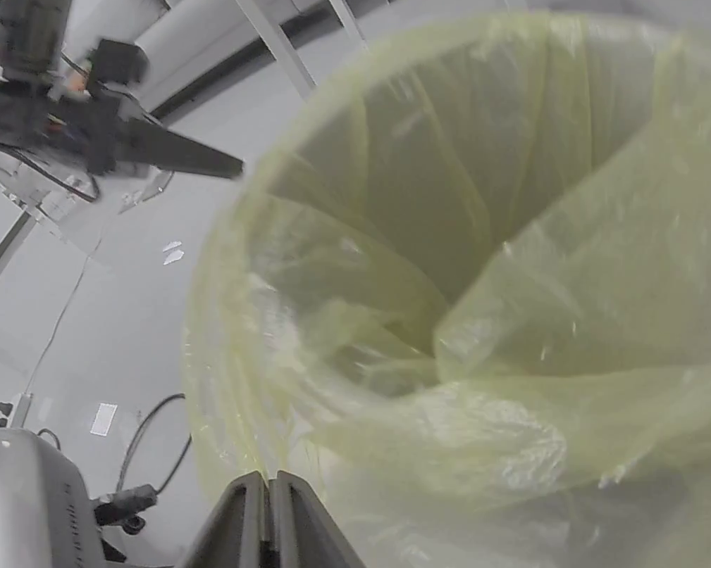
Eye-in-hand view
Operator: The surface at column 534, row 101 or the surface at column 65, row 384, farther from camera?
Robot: surface at column 65, row 384
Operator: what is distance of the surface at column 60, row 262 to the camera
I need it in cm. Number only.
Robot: 119.1
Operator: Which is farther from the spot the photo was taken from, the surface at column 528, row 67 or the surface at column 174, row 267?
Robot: surface at column 174, row 267
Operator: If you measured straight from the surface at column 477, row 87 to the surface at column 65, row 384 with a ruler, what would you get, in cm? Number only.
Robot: 88.1
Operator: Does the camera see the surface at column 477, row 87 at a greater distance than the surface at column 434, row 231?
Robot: No
